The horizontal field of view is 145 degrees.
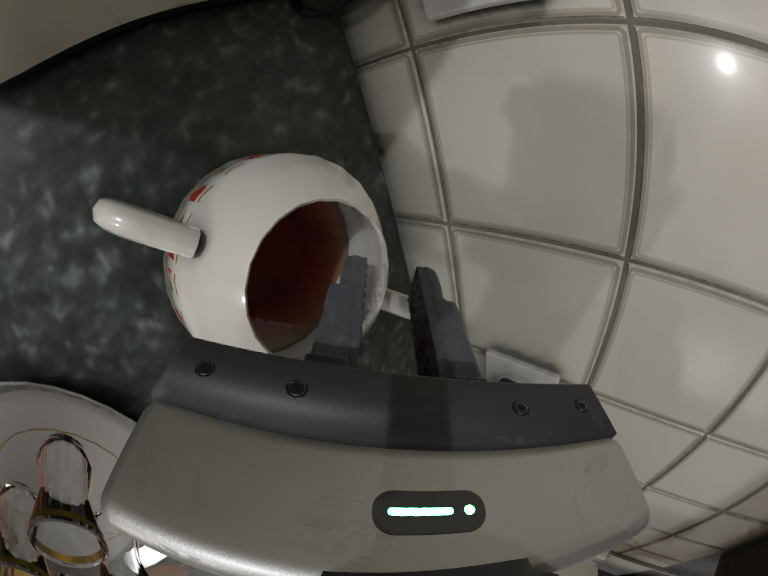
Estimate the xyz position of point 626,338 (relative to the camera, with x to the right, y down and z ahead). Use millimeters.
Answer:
(193, 40, 186)

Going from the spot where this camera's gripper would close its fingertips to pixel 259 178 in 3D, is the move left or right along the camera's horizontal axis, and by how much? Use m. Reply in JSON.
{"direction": "left", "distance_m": 0.053}

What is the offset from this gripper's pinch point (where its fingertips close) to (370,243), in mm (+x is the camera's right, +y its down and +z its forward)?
(-11, -23, 38)

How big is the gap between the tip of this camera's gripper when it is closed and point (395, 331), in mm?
198

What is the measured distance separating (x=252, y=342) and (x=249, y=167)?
0.073m

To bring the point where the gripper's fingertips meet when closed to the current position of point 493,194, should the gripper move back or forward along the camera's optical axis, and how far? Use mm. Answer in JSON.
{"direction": "forward", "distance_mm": 58}

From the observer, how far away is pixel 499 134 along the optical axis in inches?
7.02

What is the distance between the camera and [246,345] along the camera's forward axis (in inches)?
4.52

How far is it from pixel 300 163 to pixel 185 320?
0.089 meters

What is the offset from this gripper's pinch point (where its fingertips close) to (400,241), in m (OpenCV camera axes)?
(0.015, -0.043, 0.158)

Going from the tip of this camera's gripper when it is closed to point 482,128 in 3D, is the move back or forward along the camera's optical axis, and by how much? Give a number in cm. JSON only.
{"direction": "forward", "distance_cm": 3.1}

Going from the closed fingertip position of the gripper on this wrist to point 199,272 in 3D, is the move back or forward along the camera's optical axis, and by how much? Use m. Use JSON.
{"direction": "back", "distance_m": 0.049}

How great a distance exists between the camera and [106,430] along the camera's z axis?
13.2 centimetres

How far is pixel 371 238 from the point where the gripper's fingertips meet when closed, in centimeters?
4.5

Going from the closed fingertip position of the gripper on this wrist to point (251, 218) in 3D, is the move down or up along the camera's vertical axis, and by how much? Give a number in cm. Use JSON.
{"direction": "up", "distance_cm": 2.2}

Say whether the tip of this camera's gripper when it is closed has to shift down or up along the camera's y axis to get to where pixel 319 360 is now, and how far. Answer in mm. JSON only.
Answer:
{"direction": "down", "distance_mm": 24}

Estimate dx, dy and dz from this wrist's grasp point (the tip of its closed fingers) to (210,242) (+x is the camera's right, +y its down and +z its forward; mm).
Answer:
(-69, -13, -49)

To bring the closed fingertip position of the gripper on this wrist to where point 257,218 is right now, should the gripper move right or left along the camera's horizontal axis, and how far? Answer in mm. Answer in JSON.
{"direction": "left", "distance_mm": 50}

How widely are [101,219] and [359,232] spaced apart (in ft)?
0.491

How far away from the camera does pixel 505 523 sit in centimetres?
3.7
